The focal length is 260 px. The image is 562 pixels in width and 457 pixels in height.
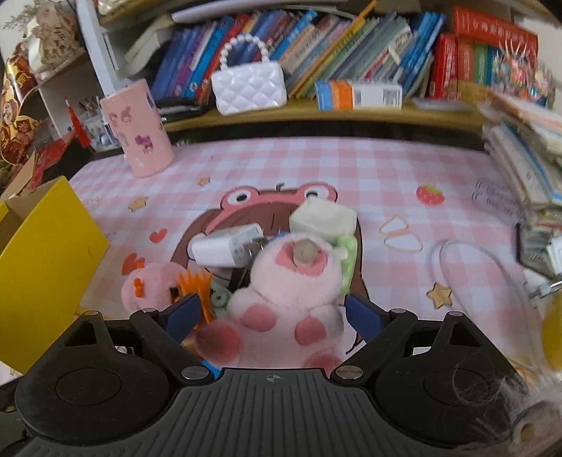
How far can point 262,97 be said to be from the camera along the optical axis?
402 mm

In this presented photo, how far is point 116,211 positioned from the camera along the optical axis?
360 mm

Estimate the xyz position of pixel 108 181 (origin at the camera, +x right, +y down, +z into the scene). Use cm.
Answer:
(-32.7, -10.3, 44.5)

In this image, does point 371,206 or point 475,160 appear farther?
point 475,160

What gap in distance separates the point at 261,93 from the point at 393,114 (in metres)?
0.221

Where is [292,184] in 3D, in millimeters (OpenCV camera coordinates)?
(26, -61, 323)

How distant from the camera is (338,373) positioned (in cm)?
5.7

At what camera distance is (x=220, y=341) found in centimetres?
12.7

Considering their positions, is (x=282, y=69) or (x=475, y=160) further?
(x=282, y=69)

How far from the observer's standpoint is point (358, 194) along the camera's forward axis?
29.1cm

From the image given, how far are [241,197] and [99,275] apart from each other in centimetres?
20.5

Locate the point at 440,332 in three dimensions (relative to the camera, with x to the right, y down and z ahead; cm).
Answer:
(5.4, 3.2, 6.7)

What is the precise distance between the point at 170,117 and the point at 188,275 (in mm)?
421

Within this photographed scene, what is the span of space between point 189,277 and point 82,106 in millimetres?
887

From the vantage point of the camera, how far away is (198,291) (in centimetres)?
18.6

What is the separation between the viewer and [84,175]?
0.514 m

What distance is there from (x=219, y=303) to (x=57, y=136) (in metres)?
0.915

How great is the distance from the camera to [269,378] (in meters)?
0.056

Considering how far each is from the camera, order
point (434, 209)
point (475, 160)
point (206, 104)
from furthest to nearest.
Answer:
point (206, 104)
point (475, 160)
point (434, 209)

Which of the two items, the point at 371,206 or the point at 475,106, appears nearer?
the point at 371,206

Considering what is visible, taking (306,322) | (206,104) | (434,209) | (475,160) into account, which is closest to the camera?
(306,322)

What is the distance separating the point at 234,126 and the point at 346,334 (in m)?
0.431

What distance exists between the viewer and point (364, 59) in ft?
1.170
